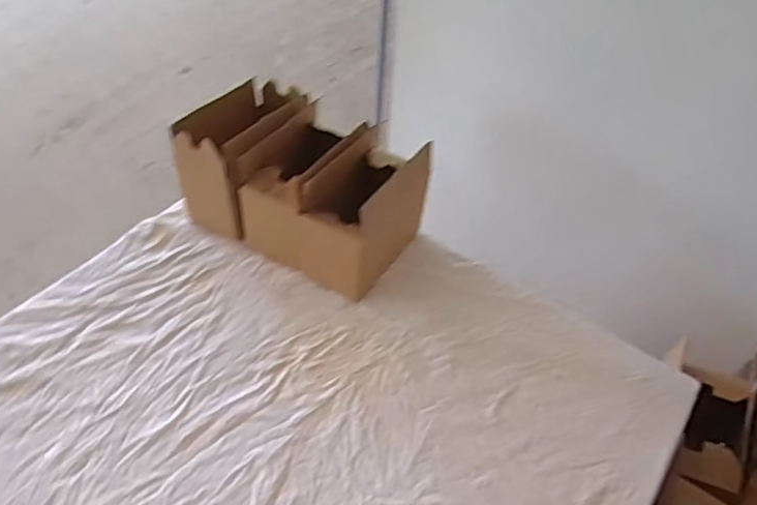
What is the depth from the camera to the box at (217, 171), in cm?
101.3
